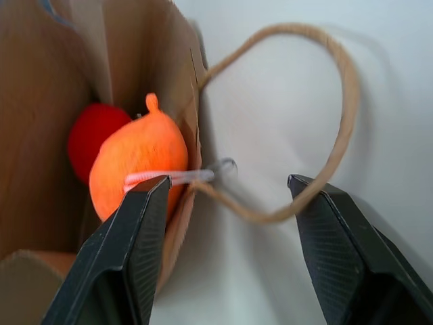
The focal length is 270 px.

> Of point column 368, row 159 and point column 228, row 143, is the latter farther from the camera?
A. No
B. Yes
B.
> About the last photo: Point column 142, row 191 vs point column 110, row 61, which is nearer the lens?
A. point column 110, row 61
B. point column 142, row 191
B.
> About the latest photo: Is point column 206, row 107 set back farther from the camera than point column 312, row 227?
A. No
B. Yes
B.
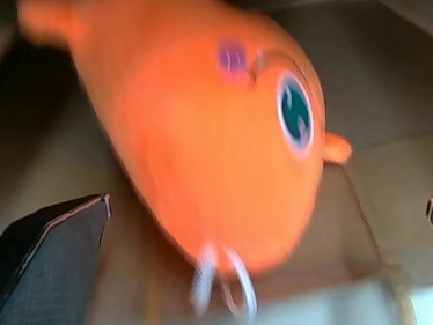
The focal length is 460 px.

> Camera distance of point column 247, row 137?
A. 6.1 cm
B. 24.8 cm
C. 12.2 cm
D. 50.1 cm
C.
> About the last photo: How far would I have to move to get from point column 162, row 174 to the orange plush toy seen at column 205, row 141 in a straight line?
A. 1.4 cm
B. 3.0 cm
A.
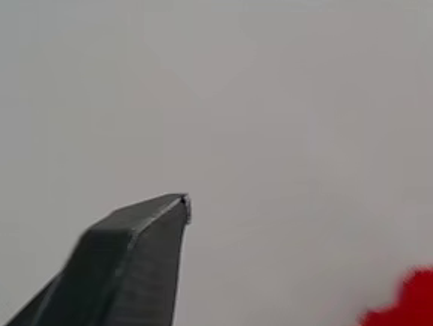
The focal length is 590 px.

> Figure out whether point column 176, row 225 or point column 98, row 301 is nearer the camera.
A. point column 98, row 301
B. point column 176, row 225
A.
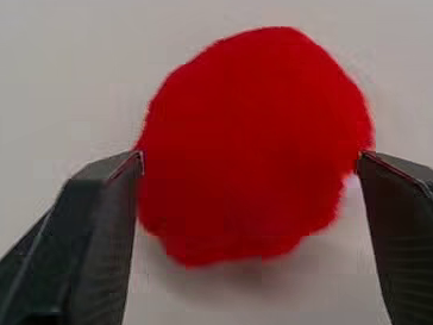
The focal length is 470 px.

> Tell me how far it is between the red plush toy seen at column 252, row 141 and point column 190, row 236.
2.6 cm
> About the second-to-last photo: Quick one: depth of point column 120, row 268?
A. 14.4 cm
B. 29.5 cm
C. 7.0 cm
C.
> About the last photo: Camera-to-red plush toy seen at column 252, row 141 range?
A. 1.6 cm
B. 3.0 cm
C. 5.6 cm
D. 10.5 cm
D.
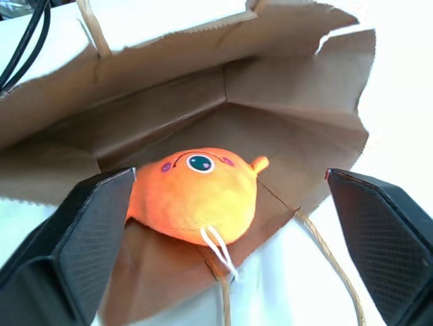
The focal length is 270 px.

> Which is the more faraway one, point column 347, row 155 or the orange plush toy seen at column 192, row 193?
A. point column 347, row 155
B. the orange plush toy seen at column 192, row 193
A.
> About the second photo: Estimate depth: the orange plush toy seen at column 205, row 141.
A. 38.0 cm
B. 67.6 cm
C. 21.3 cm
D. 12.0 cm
D.
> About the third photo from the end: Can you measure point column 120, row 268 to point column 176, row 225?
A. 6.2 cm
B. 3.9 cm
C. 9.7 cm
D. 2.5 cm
D.
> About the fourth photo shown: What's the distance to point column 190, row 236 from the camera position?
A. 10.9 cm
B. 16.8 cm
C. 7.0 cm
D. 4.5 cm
A.
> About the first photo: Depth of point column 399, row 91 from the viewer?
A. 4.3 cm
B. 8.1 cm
B.
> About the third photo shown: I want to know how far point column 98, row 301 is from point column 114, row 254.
0.8 cm
